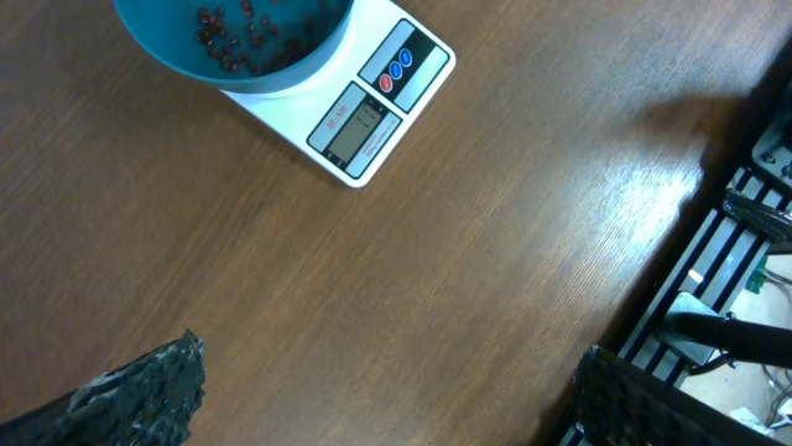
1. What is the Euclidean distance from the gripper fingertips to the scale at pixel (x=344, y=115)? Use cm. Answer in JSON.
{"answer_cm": 28.3}
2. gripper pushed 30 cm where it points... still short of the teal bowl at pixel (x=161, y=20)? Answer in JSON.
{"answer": false}
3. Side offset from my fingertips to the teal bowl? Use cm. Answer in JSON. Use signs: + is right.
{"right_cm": -17.5}
